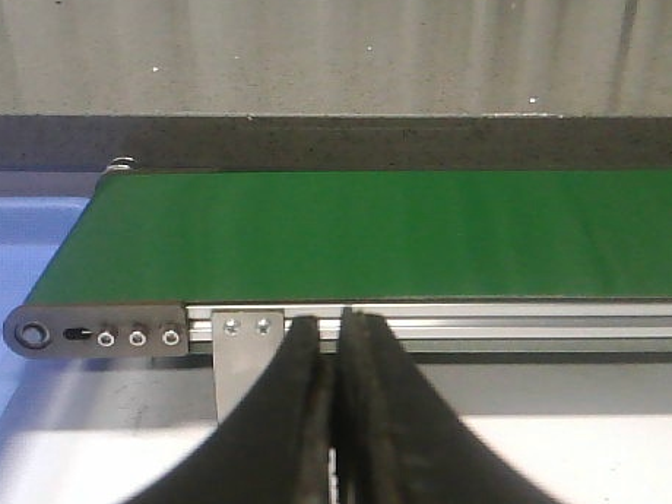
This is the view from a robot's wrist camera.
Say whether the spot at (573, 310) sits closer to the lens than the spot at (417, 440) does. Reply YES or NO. NO
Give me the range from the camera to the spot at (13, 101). 50.4 centimeters
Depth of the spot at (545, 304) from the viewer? 33.9 centimeters
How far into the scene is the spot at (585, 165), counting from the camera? 51.1 centimeters
